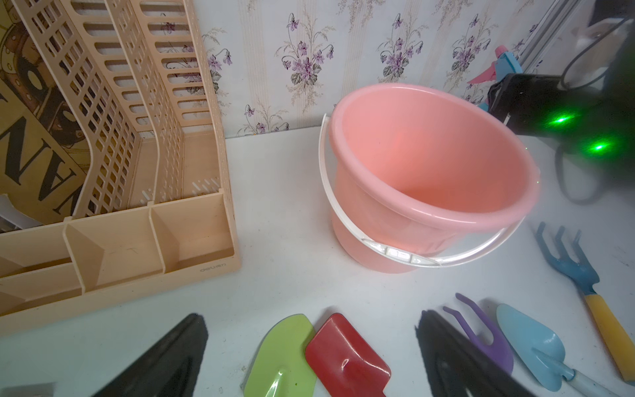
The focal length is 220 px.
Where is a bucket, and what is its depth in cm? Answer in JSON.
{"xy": [437, 174], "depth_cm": 33.9}
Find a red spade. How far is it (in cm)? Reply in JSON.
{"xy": [351, 371], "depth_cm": 25.3}
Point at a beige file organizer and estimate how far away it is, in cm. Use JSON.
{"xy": [146, 237], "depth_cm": 28.8}
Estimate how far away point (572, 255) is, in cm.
38.5
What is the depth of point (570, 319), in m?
0.32
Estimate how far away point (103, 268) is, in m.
0.27
